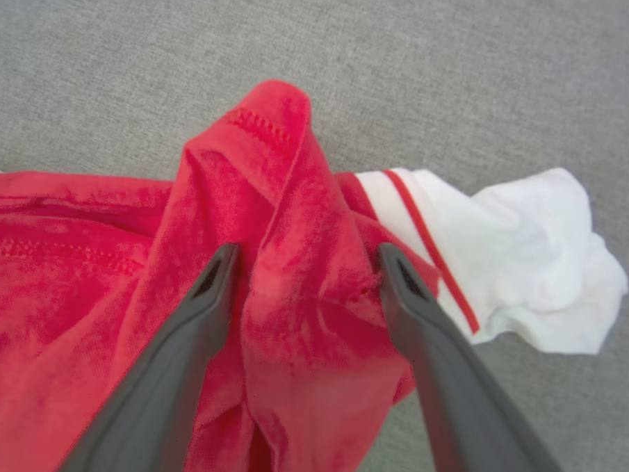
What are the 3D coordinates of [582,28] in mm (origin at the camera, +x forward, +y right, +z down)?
(169, 136, -105)

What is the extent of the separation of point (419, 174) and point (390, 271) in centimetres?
4.3

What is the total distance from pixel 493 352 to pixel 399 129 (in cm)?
10.2

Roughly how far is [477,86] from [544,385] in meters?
0.13

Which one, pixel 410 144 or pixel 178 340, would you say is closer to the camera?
pixel 178 340

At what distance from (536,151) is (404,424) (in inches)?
5.18

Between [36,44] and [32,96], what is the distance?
0.097 ft

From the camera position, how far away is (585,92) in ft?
0.53

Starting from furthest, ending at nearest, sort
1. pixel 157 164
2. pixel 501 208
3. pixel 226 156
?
pixel 157 164 → pixel 501 208 → pixel 226 156

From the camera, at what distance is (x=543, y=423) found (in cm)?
13.7

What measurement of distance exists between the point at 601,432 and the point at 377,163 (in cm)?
14.5

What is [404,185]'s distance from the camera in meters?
0.12

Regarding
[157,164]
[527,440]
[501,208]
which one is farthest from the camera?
[157,164]

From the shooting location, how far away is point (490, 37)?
16.4 cm

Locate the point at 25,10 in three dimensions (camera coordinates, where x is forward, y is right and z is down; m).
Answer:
(0.163, -0.151, -0.118)

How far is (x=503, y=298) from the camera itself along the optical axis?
0.401ft

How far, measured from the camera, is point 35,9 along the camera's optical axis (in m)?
0.16

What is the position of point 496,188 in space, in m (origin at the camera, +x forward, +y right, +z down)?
(0.128, 0.068, -0.018)

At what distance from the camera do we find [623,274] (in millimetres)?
133

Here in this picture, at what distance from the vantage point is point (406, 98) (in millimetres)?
156

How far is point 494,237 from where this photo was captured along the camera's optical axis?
0.12 meters

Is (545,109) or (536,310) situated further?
(545,109)
